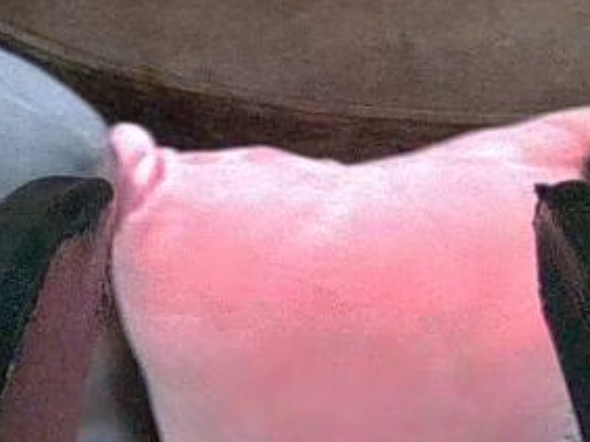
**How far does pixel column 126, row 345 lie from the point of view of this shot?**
It's about 0.420m away.

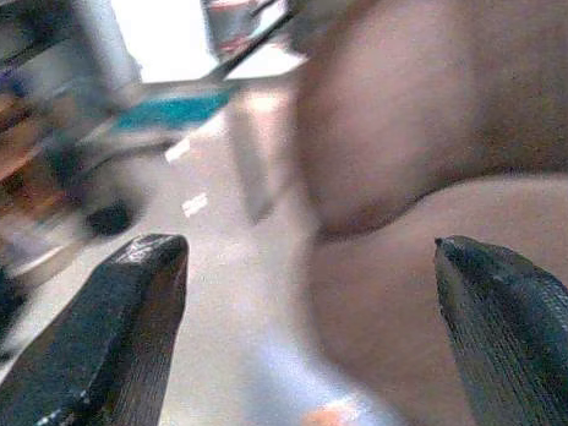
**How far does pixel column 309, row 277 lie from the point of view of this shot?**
It's about 0.755m away.

